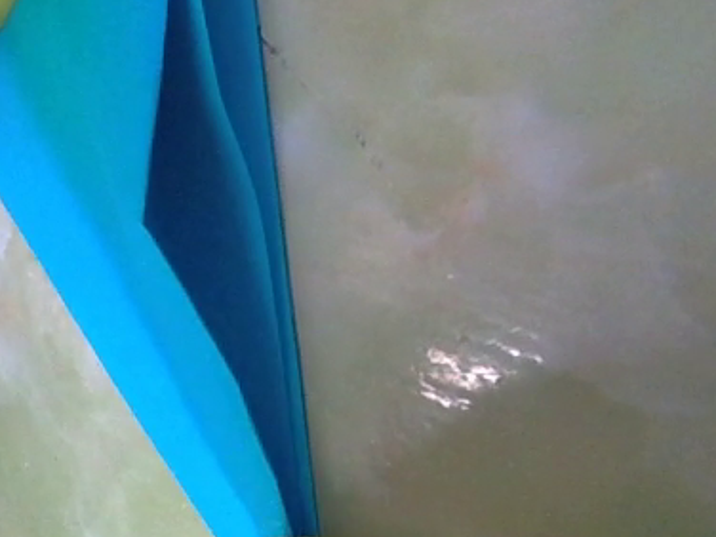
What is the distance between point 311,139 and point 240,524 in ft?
0.18

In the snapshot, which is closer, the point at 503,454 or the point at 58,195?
the point at 503,454

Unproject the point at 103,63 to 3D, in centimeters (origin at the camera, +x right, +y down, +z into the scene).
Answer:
(-3.4, -2.8, 9.8)

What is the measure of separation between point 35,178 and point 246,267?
0.05 m

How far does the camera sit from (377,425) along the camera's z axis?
0.08 m

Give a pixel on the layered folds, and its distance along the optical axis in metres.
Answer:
(212, 212), 0.090 metres

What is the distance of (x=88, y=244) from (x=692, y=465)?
8.7cm

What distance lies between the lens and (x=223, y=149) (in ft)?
0.28

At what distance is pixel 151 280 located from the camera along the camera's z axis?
102 millimetres

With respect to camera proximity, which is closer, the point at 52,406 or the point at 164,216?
the point at 164,216

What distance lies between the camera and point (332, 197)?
79 millimetres

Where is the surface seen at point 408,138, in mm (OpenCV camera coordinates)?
(5, -12, 72)

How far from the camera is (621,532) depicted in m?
0.07

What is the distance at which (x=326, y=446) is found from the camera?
3.46 inches

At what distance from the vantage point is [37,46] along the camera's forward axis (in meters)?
0.11

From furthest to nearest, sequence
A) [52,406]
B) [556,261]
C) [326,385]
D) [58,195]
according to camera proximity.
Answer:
[52,406] → [58,195] → [326,385] → [556,261]

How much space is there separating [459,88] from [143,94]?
1.77 inches

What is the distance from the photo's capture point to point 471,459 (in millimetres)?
75
